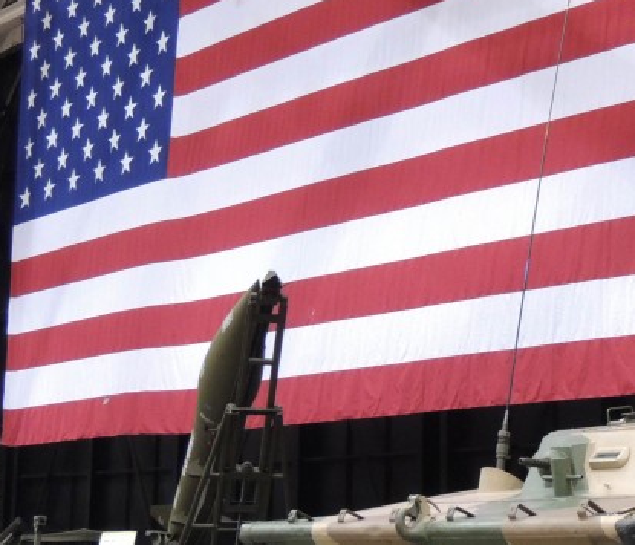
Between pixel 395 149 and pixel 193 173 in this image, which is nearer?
pixel 395 149

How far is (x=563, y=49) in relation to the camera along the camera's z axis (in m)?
11.8

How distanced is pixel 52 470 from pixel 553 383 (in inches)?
569

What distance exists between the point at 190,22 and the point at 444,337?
5.34 meters

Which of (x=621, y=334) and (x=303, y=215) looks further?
(x=303, y=215)

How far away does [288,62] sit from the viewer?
14685mm

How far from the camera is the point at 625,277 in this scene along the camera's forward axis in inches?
435

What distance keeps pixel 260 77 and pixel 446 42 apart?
254 centimetres

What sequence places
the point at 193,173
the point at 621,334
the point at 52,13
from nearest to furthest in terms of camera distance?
1. the point at 621,334
2. the point at 193,173
3. the point at 52,13

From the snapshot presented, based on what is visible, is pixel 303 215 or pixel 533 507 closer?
pixel 533 507

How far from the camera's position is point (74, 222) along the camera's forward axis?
1746 cm

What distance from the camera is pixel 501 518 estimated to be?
618 cm

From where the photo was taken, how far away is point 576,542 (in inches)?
225

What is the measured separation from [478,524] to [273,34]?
31.0 ft

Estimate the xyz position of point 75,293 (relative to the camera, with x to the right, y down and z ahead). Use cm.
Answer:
(-246, 21, 1704)

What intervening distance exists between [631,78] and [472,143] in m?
1.67

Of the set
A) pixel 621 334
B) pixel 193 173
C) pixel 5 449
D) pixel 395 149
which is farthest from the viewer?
pixel 5 449

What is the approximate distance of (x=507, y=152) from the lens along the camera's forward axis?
12171 millimetres

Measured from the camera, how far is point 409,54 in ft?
43.7

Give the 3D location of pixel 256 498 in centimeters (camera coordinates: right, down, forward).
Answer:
(-47, 175, 1280)

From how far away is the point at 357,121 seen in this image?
1369cm

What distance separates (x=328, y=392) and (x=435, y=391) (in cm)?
124

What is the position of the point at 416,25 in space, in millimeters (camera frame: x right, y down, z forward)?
(815, -2028, 13312)
